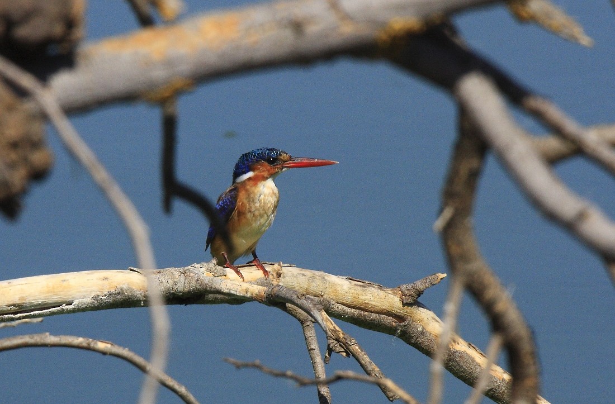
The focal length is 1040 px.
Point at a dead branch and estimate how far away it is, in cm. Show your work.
Pixel: (479, 269)
Endpoints: (462, 109), (526, 402)
Size in pixels = sqrt((526 - 462)**2 + (402 - 109)**2) = 300 px
Actual size ~ 16.1 cm
Depth = focal length * actual size / size in pixels = 1040 * 16.1 / 300 = 55.8 cm
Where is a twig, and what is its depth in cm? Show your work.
Pixel: (173, 180)
Endpoints: (161, 103), (229, 250)
Size in pixels = sqrt((229 - 161)**2 + (250 - 103)**2) = 162 px
Actual size ~ 8.5 cm
Depth = focal length * actual size / size in pixels = 1040 * 8.5 / 162 = 54.6 cm
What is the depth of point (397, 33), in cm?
52.1
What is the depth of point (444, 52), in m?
0.532
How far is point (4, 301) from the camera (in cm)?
82.4
